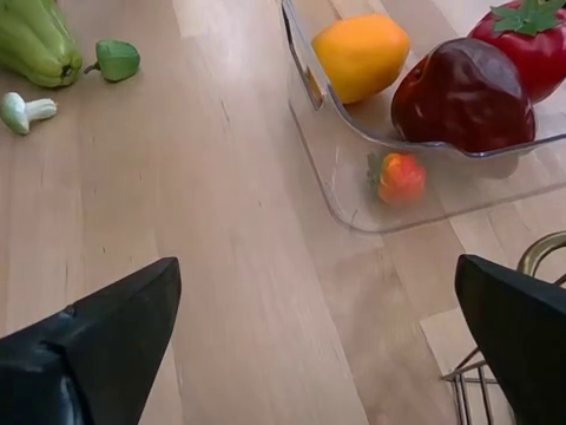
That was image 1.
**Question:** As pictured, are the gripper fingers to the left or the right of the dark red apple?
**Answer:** left

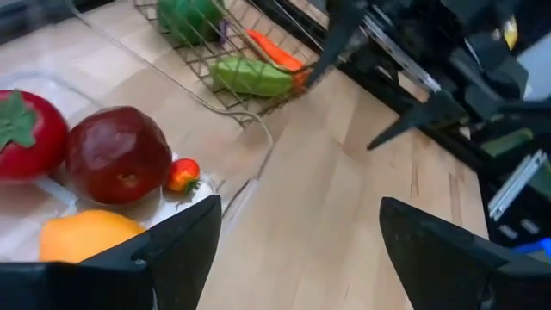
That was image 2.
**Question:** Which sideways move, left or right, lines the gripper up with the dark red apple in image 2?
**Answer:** left

